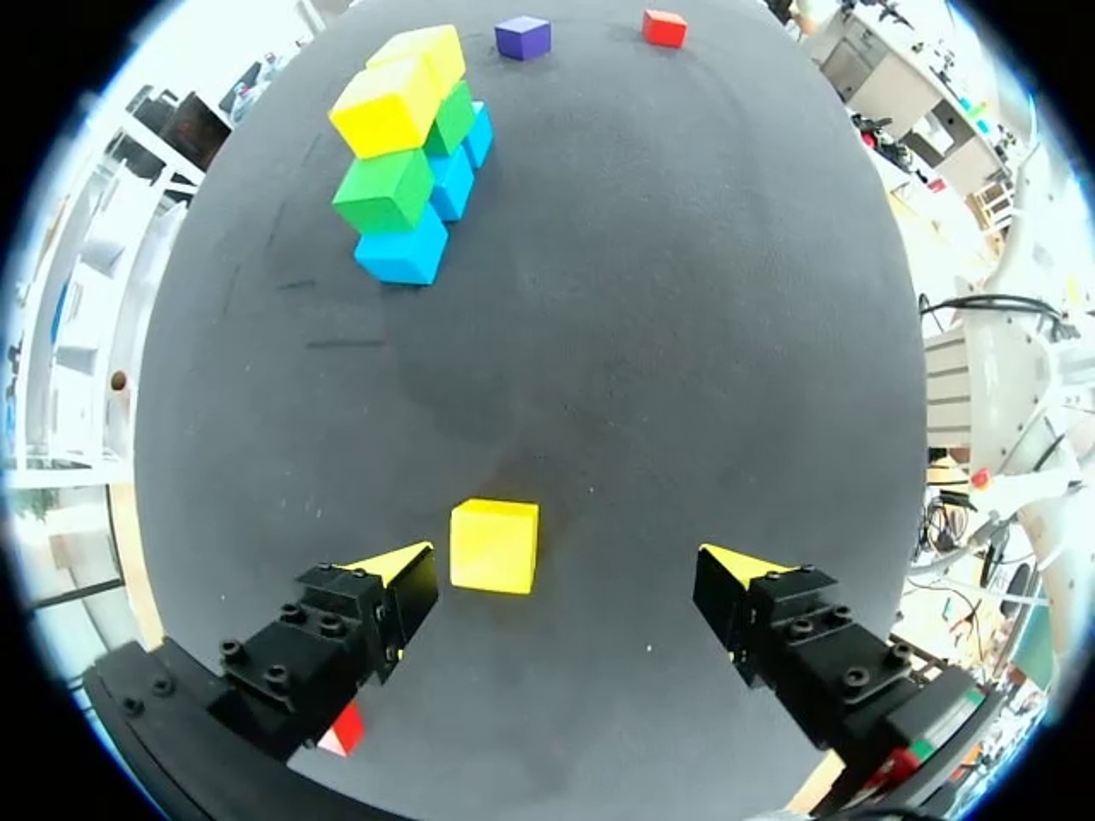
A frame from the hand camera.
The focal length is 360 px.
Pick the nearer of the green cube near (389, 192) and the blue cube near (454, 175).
The green cube.
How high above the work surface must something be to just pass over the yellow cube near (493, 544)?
3.5cm.
